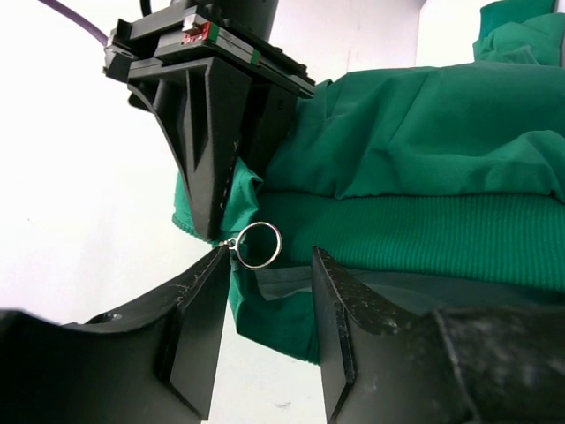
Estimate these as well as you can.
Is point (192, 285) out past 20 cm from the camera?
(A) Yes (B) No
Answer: B
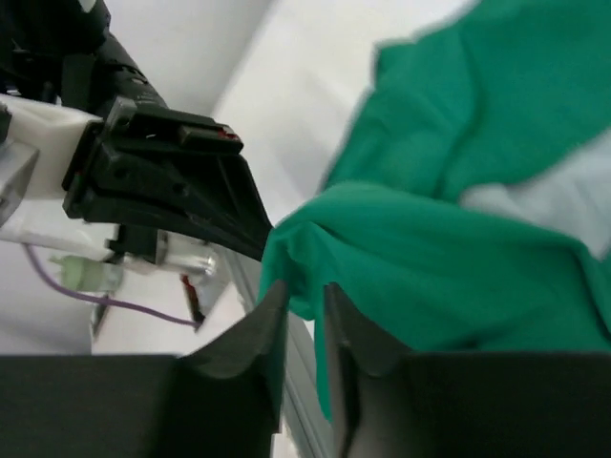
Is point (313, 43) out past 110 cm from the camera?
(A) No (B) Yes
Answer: A
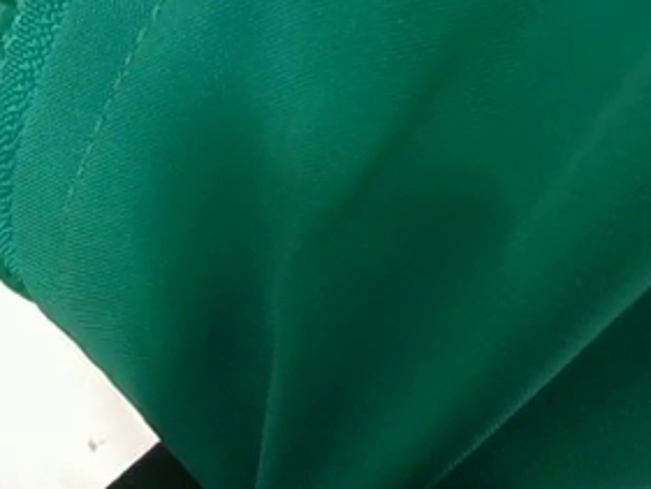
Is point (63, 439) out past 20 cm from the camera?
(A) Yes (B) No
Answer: A
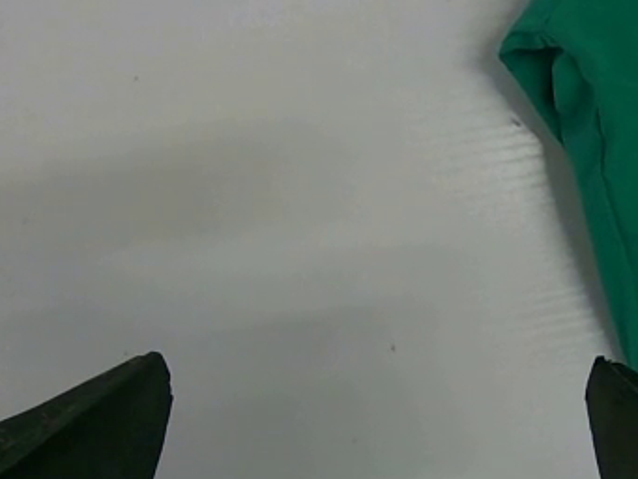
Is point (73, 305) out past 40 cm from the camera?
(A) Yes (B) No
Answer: B
